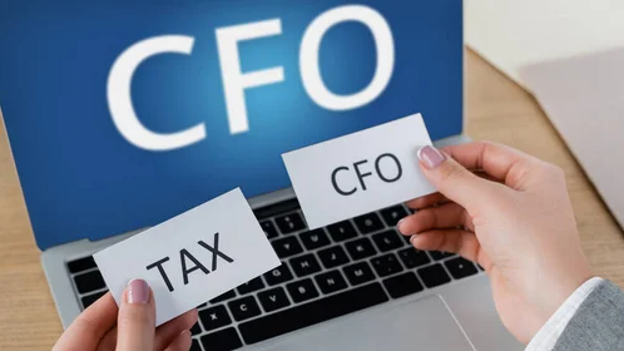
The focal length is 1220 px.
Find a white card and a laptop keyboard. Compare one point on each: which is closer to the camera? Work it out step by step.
White card: at (192, 256), depth ≈ 66.0 cm
Laptop keyboard: at (305, 280), depth ≈ 76.3 cm
Comparison: 66.0 < 76.3
Closer to the camera: white card
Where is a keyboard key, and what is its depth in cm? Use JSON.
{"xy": [312, 312], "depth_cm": 74.5}
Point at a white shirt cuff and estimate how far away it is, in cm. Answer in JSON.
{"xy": [549, 336], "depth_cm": 67.3}
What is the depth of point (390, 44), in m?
0.82
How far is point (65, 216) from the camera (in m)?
0.78
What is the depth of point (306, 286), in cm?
76.0
